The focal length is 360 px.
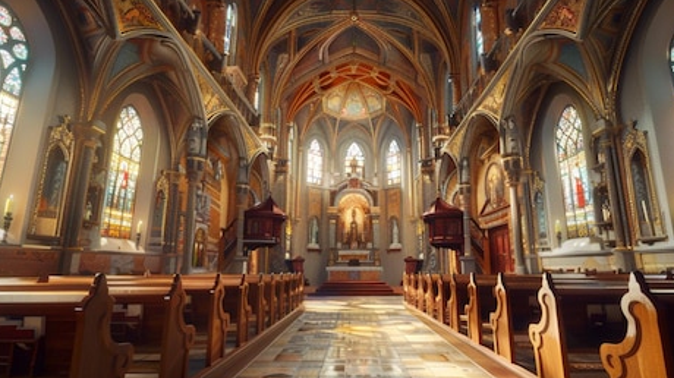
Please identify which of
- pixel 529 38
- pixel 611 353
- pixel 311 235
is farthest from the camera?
pixel 311 235

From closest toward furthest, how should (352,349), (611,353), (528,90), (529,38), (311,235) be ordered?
(611,353)
(352,349)
(529,38)
(528,90)
(311,235)

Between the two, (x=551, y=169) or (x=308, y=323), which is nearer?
(x=308, y=323)

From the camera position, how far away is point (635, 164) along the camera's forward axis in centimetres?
758

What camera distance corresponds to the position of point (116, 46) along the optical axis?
8.39 meters

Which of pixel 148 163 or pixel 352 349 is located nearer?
pixel 352 349

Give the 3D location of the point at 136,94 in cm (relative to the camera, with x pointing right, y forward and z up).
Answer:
(-568, 1072, 268)

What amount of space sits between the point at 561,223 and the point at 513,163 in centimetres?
218

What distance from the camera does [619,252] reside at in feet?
24.6

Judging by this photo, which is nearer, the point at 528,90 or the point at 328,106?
the point at 528,90

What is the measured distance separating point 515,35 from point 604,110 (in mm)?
3204

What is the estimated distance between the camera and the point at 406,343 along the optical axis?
4809 mm

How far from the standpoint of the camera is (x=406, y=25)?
18106 mm

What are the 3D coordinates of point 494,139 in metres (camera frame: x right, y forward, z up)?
(5.90, 13.22, 1.81)

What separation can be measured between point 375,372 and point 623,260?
7.03 metres

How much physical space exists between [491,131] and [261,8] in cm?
1080

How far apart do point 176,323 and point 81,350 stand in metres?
1.02

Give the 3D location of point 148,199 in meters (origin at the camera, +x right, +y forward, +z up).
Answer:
(-5.58, 11.03, -0.35)

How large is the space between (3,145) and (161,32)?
3814 millimetres

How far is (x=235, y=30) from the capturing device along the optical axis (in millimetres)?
14818

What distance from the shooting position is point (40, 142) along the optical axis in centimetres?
776

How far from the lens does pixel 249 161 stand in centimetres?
1402

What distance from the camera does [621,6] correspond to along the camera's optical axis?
7.60 metres
